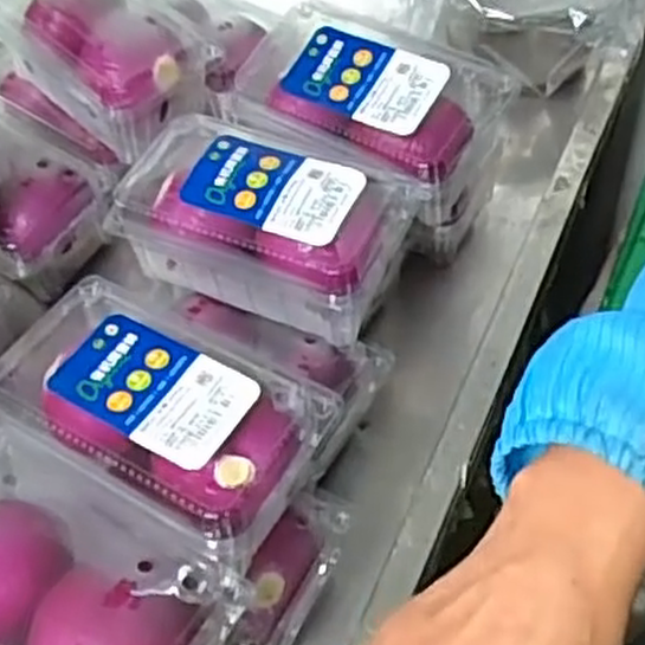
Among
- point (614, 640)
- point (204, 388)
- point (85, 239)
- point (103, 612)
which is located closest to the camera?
point (614, 640)

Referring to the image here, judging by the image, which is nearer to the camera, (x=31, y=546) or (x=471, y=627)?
(x=471, y=627)

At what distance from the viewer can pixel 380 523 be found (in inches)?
22.94

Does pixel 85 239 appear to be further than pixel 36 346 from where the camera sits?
Yes

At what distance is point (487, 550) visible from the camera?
1.144 feet

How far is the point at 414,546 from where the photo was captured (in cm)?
54.1

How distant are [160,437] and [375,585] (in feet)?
0.57

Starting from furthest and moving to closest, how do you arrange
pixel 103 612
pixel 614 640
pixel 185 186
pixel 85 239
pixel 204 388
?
pixel 85 239
pixel 185 186
pixel 204 388
pixel 103 612
pixel 614 640

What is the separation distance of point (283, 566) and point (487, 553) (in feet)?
0.61

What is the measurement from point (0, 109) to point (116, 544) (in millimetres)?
411

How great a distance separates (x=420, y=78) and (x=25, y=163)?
0.30 m

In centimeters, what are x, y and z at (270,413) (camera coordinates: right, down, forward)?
(-2.7, 4.7, 46.6)

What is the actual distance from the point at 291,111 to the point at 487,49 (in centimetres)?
22.4

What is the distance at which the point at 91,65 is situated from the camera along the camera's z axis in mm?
641

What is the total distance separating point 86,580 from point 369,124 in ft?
1.04

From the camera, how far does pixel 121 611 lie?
1.324 ft

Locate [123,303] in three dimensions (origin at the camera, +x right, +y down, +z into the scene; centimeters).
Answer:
(-11.8, -1.1, 53.2)

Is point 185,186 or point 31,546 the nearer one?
point 31,546

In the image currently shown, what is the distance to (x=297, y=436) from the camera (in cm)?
46.5

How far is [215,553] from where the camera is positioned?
16.77 inches

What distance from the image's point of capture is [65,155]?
67.5 centimetres

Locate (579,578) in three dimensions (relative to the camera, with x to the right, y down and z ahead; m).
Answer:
(0.089, 0.089, 0.325)

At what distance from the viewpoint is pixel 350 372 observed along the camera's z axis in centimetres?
56.2
